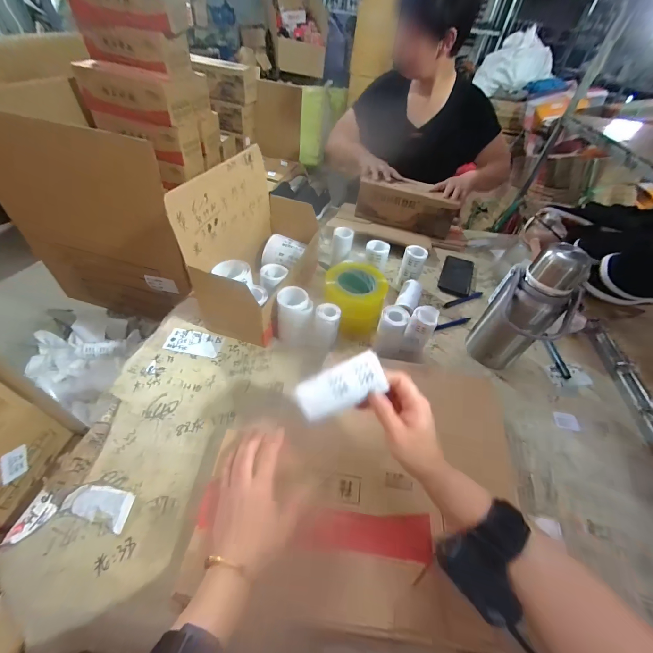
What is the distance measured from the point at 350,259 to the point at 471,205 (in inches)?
73.22

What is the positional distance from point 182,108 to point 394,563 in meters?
1.348

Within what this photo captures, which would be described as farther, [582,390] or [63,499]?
[582,390]

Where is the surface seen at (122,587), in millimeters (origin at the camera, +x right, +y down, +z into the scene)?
(-232, 297, 332)

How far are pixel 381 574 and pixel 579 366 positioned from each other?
0.589m

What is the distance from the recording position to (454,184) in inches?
36.05

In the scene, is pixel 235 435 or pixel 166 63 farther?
pixel 166 63

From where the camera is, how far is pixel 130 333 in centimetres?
85.9

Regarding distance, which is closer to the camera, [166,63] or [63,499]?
[63,499]

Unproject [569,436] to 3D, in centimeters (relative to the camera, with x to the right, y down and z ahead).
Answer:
(42.9, 19.4, 51.4)

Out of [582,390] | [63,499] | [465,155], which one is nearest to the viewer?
[63,499]

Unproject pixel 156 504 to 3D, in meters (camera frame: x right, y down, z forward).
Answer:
(-0.223, 0.234, 0.382)

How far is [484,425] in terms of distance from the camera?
0.433 meters

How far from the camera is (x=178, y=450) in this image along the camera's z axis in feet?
1.397

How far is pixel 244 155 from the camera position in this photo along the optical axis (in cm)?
55.2

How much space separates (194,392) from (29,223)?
0.780 m

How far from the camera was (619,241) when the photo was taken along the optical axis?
0.820 meters

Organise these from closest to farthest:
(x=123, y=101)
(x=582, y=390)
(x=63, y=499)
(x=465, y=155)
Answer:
(x=63, y=499), (x=582, y=390), (x=123, y=101), (x=465, y=155)

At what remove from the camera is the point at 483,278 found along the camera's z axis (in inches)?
32.00

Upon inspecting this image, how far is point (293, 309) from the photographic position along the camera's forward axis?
0.502m

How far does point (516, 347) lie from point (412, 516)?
1.210ft

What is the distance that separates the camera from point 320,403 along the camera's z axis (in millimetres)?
313

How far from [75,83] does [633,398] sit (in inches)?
68.90
